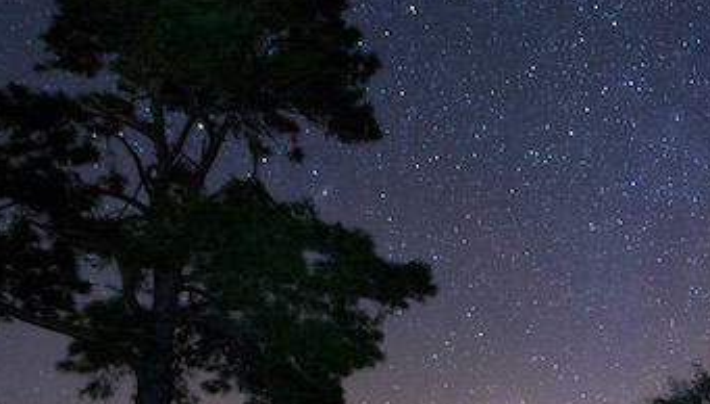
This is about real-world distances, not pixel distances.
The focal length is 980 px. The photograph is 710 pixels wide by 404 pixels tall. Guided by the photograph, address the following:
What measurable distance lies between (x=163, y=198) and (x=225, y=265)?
6.11ft

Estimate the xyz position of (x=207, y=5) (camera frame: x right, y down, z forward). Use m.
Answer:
(-2.71, -3.70, 19.42)

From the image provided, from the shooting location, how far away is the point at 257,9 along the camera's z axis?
19.8 meters

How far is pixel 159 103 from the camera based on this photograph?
68.0 feet

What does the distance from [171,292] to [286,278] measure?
2634mm

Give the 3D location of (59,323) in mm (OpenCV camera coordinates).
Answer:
(-5221, 2211, 18708)

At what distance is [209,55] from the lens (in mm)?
18379

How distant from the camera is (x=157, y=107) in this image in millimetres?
20821

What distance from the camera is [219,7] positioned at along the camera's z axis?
19.2m

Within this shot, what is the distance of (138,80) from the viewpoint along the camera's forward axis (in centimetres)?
1945

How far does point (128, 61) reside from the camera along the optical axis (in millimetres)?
19102

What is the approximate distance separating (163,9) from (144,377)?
265 inches

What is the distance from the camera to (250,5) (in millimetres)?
19785

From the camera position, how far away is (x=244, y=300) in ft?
59.2

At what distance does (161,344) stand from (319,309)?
2990 mm

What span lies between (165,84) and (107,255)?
11.5ft

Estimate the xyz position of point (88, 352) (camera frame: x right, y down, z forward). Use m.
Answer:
(-4.84, 2.81, 19.11)
